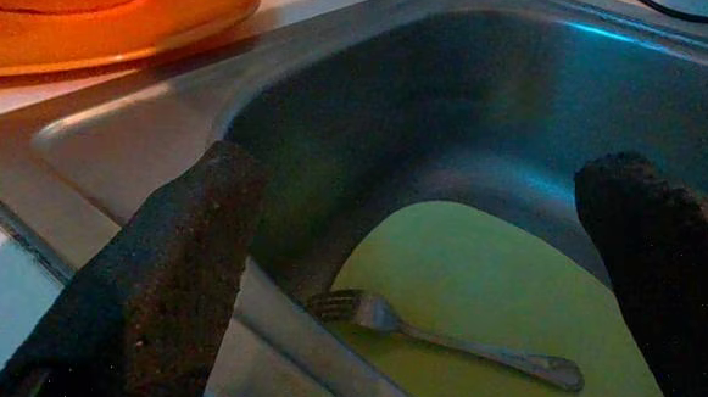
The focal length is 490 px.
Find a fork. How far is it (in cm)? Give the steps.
Location: (439, 334)
Edge pixels: (316, 297), (582, 374)
Apparent size = sqrt((582 - 316)^2 + (374 - 297)^2) = 277 px
Real size: about 17.1 cm
Distance from the camera = focal length * real size / apparent size = 490 * 17.1 / 277 = 30.2 cm
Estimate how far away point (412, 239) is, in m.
0.374
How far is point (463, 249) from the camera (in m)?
0.371
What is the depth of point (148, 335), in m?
0.059
